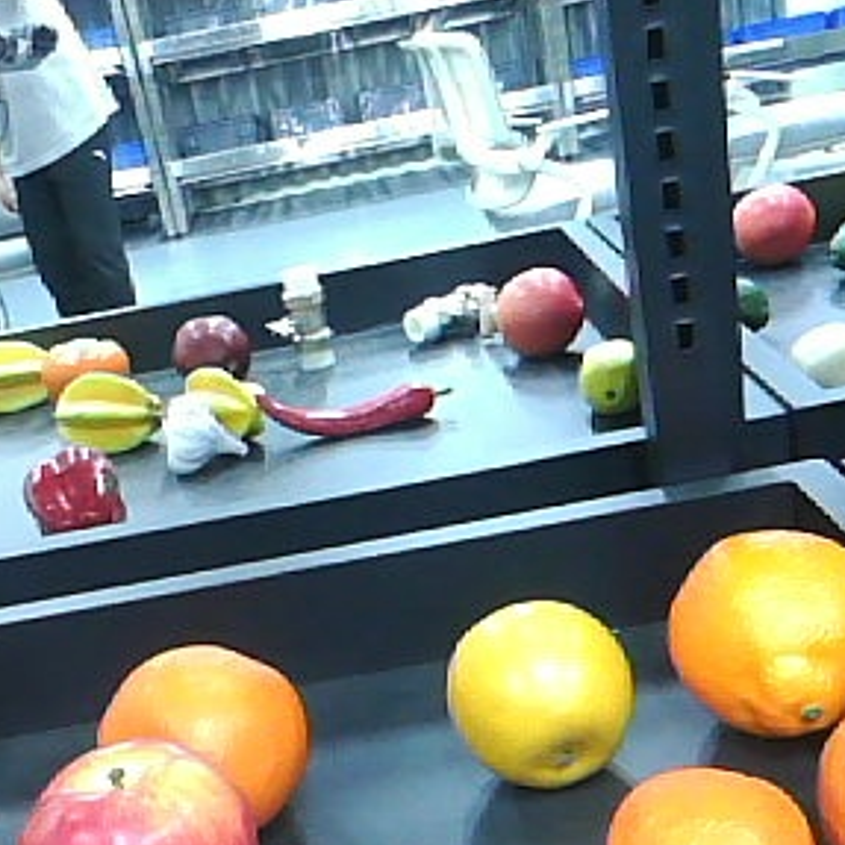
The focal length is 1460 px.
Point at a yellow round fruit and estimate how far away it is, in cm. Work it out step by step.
Position in the image: (540, 678)
Edges: (448, 694), (634, 694)
Size in pixels = 634 - 448 = 186 px
Physical size ≈ 8.2 cm
Depth = focal length × physical size / size in pixels = 1460 × 8.2 / 186 = 64.4 cm
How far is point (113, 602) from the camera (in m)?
0.798
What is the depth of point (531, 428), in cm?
116.6
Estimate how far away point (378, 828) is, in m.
0.664
